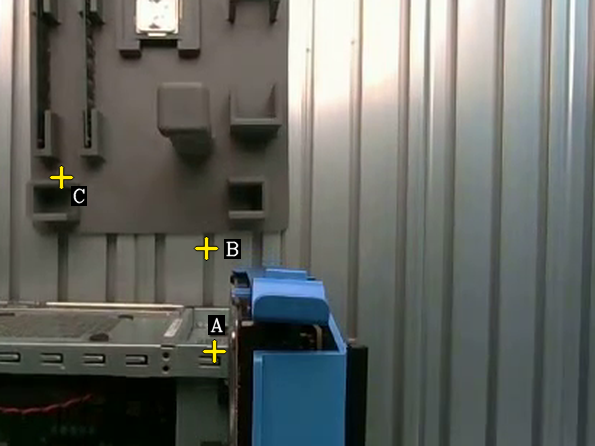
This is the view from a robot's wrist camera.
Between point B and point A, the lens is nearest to point A.
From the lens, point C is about 17 inches away.
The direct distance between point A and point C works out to 9 inches.
